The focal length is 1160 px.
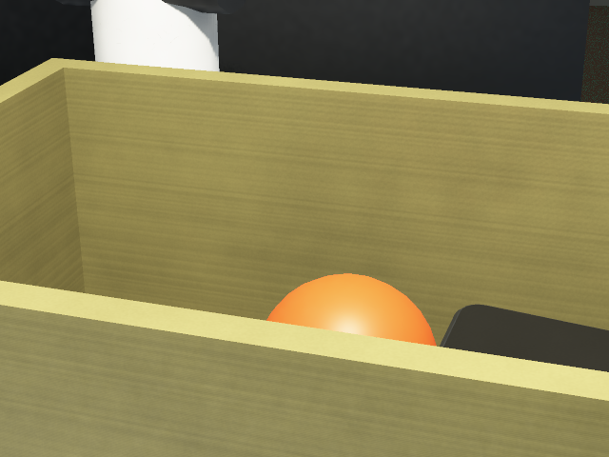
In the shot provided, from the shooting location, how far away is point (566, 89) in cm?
103.1

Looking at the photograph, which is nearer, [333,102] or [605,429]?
[605,429]

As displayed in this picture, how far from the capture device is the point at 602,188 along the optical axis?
42.0 centimetres

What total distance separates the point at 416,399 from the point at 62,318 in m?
0.087

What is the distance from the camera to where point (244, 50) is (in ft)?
3.299

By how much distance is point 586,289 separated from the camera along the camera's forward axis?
0.437 m

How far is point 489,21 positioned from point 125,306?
776mm

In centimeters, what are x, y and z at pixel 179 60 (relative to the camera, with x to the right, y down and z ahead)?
(-7.4, -9.9, 68.6)

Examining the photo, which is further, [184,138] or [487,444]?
[184,138]

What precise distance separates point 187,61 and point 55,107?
0.229m

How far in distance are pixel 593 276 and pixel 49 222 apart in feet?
0.708

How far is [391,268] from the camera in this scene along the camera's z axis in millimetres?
459

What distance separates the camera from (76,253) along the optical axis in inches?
19.66

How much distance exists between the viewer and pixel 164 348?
27.1 centimetres

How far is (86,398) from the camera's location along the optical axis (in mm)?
285

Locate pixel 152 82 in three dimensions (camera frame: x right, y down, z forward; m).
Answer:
(-0.060, -0.058, 0.460)

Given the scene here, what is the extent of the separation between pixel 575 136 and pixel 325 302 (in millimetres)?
128

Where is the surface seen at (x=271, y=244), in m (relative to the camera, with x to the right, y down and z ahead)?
(-0.013, 0.006, 0.472)

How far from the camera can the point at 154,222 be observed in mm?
485

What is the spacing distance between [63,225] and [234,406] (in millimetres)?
233
